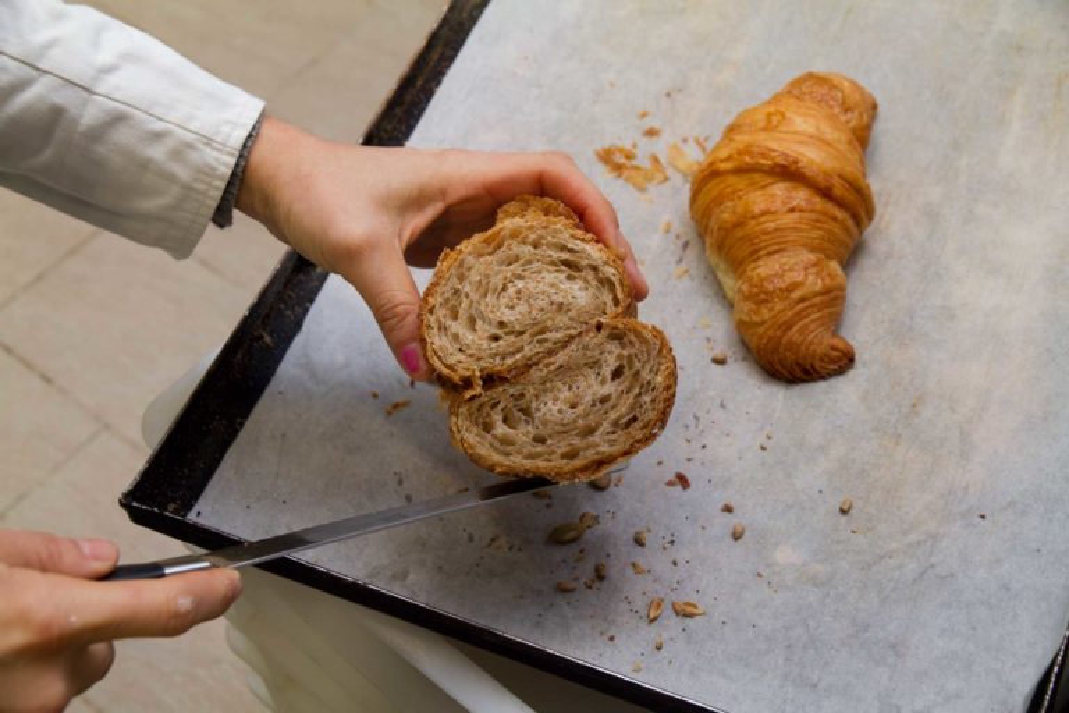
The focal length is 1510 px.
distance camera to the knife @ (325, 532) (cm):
65.9
